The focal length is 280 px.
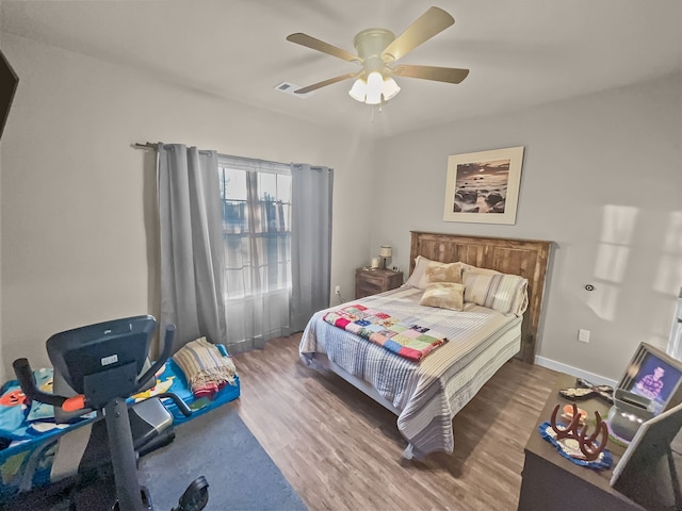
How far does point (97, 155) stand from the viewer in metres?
2.10

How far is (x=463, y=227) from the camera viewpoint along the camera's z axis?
10.8 ft

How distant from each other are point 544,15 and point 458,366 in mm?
2077

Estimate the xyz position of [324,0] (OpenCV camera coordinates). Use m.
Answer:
(-0.08, -1.30, 1.41)

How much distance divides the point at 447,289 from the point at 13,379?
360 centimetres

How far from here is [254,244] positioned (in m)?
3.01

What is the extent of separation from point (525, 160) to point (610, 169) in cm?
65

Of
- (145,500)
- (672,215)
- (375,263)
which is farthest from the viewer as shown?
(375,263)

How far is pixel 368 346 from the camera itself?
2049 mm

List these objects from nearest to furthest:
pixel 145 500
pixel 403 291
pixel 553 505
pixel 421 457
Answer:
pixel 553 505
pixel 145 500
pixel 421 457
pixel 403 291

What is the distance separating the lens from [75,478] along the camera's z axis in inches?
60.5

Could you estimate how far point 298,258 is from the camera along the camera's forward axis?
334cm

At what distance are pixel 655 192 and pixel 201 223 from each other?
12.4 feet

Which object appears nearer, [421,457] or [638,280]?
[421,457]

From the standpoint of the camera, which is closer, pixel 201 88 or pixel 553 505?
pixel 553 505

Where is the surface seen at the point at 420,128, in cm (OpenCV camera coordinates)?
(102, -163, 355)

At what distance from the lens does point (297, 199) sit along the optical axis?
10.6 ft

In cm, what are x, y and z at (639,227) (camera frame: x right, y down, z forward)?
(244, -23, 227)

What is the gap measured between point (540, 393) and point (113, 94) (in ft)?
13.8

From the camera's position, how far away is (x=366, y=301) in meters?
2.90

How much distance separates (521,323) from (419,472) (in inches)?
74.1

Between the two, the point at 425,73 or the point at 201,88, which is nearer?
the point at 425,73

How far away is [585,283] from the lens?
2.55 metres
